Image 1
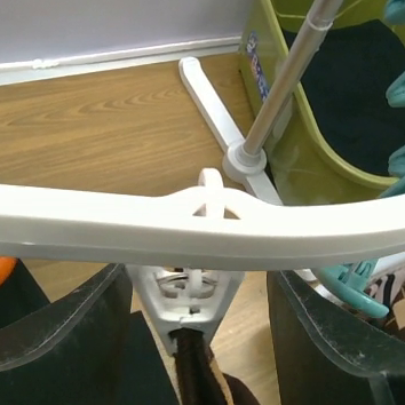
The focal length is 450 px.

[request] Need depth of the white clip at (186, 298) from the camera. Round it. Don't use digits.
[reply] Thirteen centimetres
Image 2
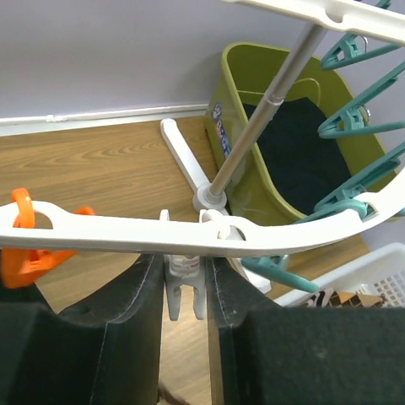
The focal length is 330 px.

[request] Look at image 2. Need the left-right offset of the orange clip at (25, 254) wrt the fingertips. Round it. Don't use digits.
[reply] Five centimetres left
